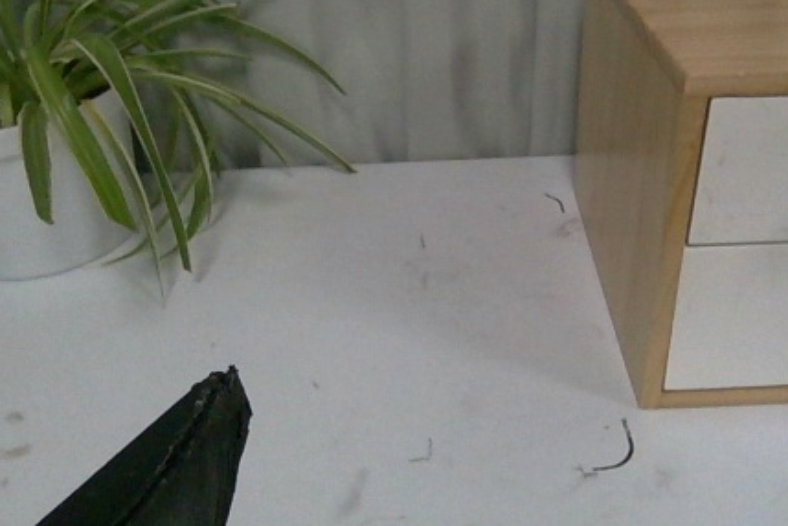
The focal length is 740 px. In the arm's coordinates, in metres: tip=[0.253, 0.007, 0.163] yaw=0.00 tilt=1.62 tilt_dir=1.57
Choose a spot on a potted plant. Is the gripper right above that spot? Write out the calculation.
Potted plant: pixel (39, 148)
Going straight down, the gripper lands: below the image
Gap right in the image ≈ -0.241 m
Gap up in the image ≈ 0.305 m
Image right, in the arm's axes = (cos(yaw), sin(yaw)) = (cos(0.00), sin(0.00)) = (1.000, 0.000)
Image up, in the arm's axes = (-sin(yaw), cos(yaw)) = (0.000, 1.000)
Move = gap right × image right + gap up × image up = -0.241 × (1.000, 0.000) + 0.305 × (0.000, 1.000) = (-0.241, 0.305) m
Goal = tip + move = (0.253, 0.007) + (-0.241, 0.305) = (0.012, 0.312) m
Length of the move = √((-0.241)² + 0.305²) = 0.389 m
Lined up (within 0.02 m)? 0.389 ≥ 0.02, so no
